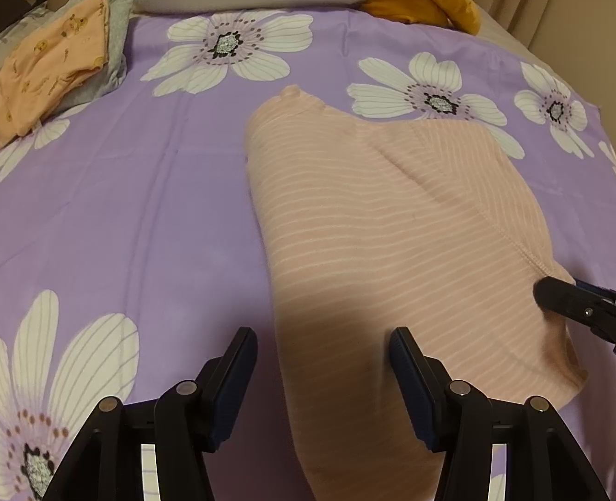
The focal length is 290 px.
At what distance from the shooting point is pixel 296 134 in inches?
6.38

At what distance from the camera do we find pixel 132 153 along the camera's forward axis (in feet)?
0.71

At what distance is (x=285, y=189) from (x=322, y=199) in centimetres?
1.9

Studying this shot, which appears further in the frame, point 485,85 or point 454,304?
point 485,85

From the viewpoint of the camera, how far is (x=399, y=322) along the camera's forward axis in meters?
0.12

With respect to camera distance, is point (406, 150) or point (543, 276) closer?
point (543, 276)

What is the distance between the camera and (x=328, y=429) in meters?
0.10

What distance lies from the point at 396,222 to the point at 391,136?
81mm

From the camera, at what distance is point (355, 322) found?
4.59 inches

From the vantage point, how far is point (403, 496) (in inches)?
3.22

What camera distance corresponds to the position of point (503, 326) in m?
0.12

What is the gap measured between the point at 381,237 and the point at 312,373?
76mm

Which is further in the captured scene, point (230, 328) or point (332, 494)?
point (230, 328)

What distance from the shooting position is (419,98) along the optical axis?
0.960ft

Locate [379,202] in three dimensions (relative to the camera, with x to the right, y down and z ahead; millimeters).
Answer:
(40, -27, 156)

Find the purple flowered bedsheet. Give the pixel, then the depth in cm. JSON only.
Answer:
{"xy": [111, 219], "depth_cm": 17.7}

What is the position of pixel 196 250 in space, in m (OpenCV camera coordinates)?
(-0.070, 0.000, 0.168)

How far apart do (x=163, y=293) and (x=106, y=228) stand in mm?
81
